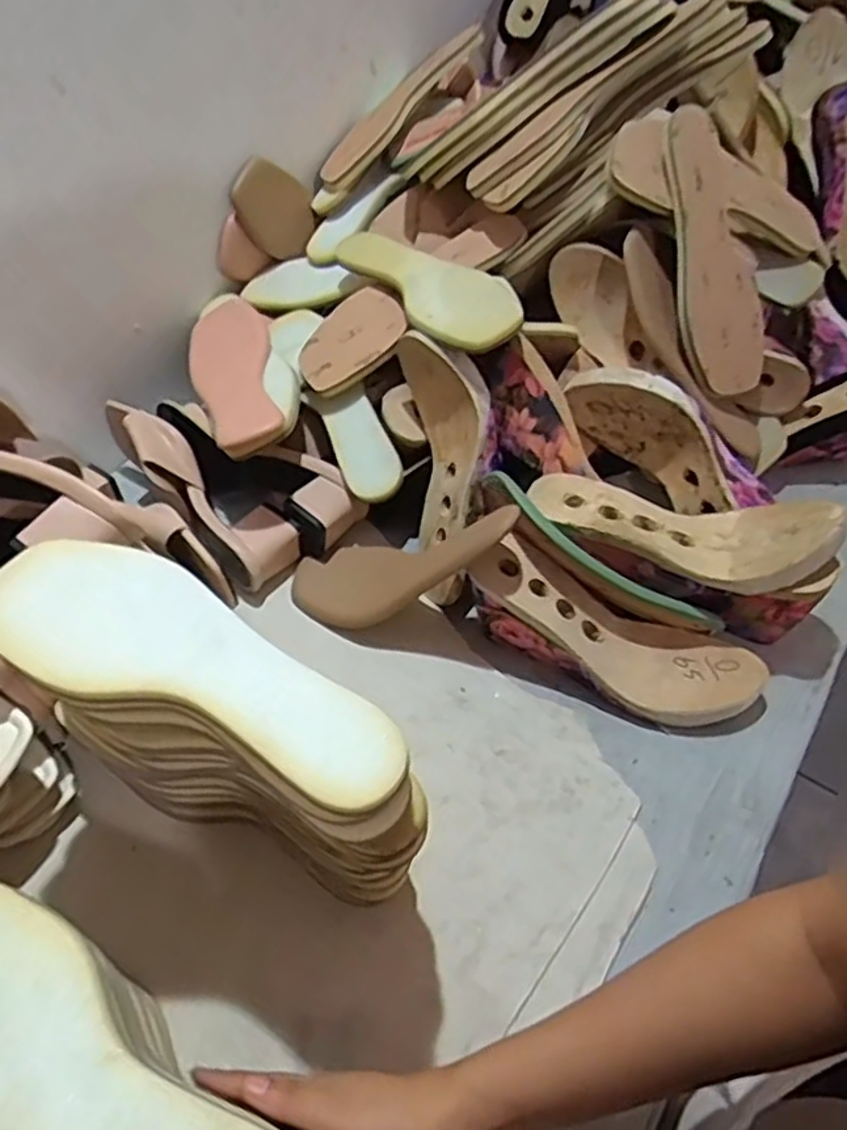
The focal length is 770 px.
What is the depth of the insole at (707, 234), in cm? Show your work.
Opposite edges: (694, 104), (730, 400)
Actual size ≈ 26.6 cm
Size in the image = √((730 - 694)² + (400 - 104)²) = 298 px
Depth = focal length × actual size / size in the image = 770 × 26.6 / 298 = 68.7 cm
